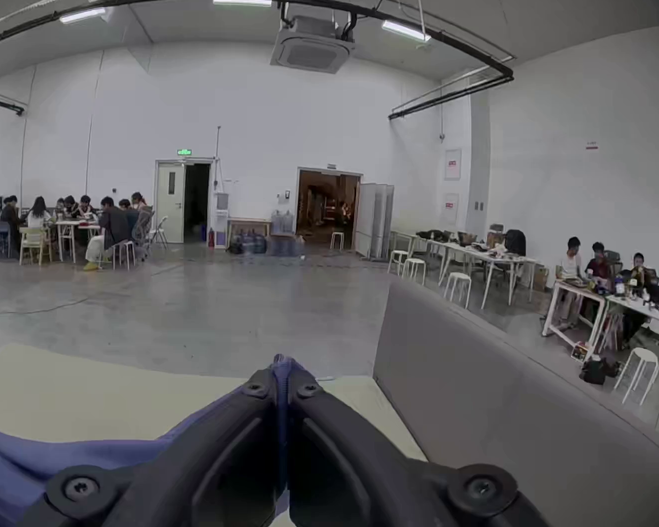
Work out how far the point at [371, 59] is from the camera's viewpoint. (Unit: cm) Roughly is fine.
I'd estimate 629 cm.
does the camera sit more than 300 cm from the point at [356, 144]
Yes
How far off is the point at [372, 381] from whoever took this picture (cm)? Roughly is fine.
That's 126 cm.
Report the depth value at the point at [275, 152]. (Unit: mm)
It's about 6334 mm away.
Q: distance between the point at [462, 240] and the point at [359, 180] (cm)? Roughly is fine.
About 326 cm apart.
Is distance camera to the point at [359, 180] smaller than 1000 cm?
Yes
